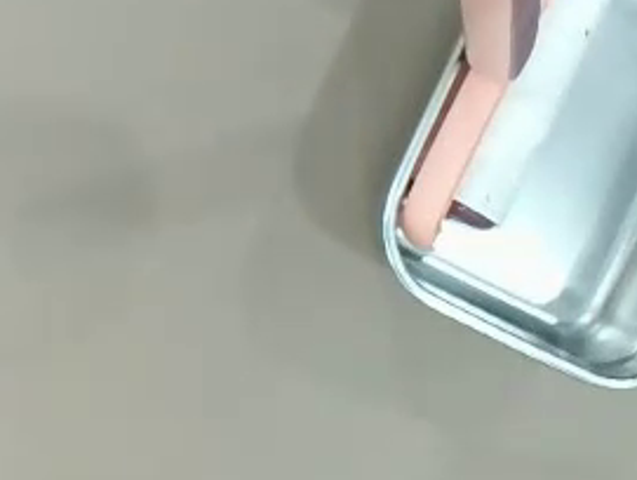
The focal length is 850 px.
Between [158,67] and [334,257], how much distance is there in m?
0.10

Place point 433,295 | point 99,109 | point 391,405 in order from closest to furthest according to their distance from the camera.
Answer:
point 433,295 → point 99,109 → point 391,405

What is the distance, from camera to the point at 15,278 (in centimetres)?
30.8

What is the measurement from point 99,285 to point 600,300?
20.2 centimetres

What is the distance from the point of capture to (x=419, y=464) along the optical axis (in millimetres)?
345

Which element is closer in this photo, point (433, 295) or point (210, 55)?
point (433, 295)

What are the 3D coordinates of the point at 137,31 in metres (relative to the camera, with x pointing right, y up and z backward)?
(-0.066, 0.078, -0.306)

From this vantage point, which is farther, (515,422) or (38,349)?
(515,422)

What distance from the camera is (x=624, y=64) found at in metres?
0.34

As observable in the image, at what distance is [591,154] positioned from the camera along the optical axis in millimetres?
341

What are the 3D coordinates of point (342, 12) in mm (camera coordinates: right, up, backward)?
(9, 87, -319)

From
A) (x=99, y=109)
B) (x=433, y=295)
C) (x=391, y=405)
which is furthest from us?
(x=391, y=405)

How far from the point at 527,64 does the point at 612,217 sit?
0.10m

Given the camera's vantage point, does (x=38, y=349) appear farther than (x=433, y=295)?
Yes

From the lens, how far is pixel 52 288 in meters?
0.31

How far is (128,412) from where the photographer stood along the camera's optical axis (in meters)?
0.32

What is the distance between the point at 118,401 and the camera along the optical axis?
32.0 cm

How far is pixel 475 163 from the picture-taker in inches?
11.21

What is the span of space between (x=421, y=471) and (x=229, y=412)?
0.09m

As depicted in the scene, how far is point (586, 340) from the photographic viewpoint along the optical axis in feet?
1.08

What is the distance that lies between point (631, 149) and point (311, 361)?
161mm

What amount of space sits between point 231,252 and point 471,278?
3.72 inches

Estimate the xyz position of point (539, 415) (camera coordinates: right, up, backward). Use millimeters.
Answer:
(95, -74, -352)
